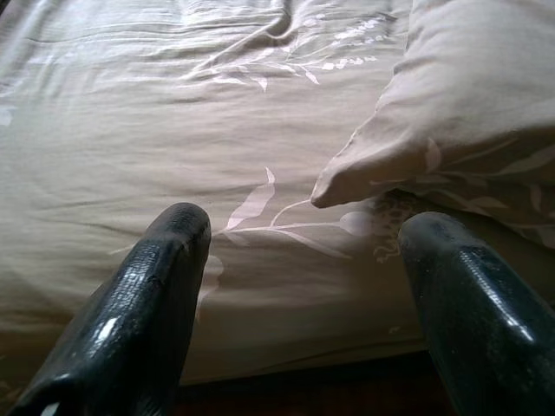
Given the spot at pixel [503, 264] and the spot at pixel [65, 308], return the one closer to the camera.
the spot at pixel [503, 264]
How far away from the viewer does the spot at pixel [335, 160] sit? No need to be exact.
26 centimeters
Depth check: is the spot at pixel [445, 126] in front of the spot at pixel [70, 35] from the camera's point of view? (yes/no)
yes
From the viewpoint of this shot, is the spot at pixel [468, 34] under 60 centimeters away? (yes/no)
yes
